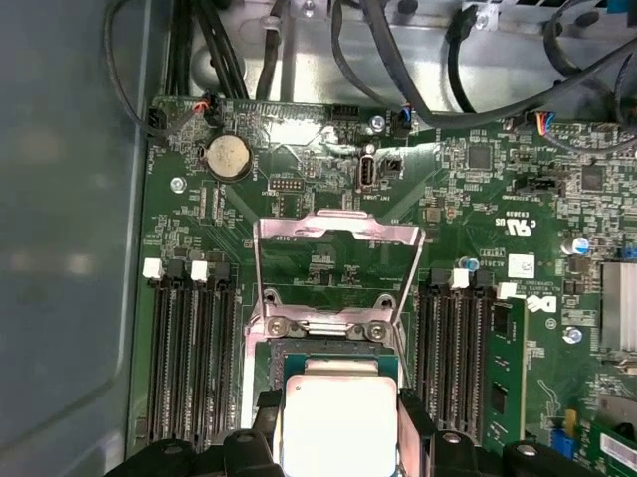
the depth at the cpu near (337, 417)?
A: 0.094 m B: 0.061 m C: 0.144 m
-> C
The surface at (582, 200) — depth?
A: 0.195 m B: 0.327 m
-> A
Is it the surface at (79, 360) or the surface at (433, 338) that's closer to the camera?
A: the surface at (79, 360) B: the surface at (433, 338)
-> A
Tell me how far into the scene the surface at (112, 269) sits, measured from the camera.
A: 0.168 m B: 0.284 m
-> A
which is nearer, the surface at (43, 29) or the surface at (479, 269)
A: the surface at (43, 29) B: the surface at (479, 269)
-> A
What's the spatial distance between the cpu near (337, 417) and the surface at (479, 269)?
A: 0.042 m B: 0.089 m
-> B
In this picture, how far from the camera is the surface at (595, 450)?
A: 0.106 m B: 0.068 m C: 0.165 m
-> C
